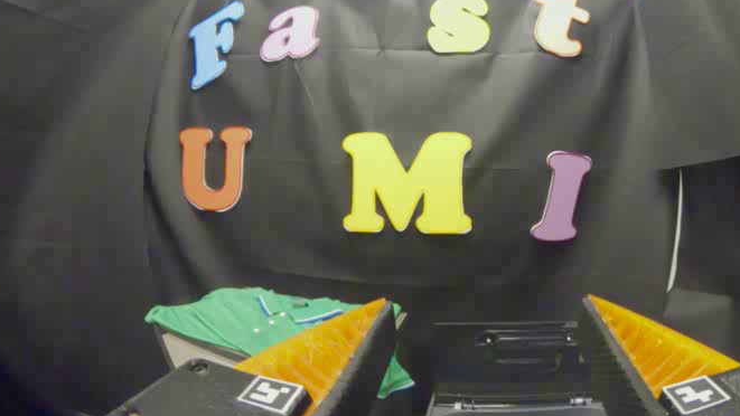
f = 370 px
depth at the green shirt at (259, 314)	0.638 m
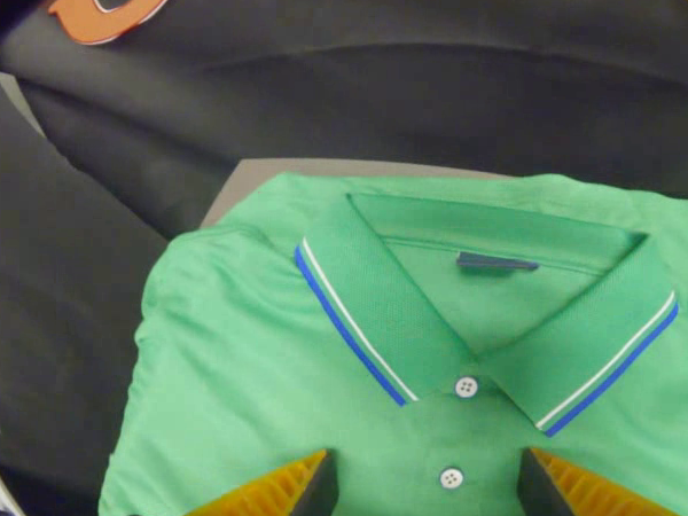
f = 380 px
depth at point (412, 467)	0.157 m
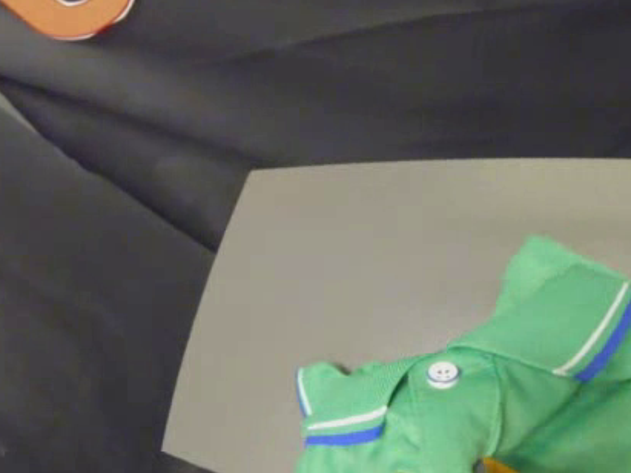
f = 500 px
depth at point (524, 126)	0.805 m
